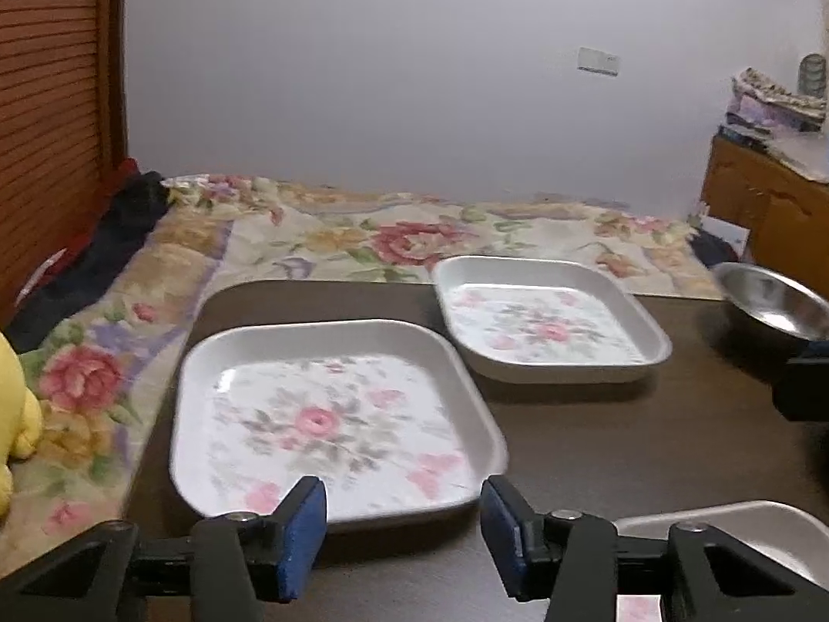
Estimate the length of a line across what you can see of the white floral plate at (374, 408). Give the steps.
Real size ≈ 15.1 cm
Opposite edges: (173, 433), (490, 414)
Size in pixels = √((490 − 173)² + (433 − 414)²) = 318 px
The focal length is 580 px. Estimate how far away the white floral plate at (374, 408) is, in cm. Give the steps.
Distance = focal length × real size ÷ size in pixels = 580 × 15.1 ÷ 318 = 27.5 cm
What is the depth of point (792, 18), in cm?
171.3
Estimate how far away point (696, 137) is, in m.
2.025
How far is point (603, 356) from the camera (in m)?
0.359
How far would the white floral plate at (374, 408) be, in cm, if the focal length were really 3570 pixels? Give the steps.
Distance = focal length × real size ÷ size in pixels = 3570 × 15.1 ÷ 318 = 169.5 cm
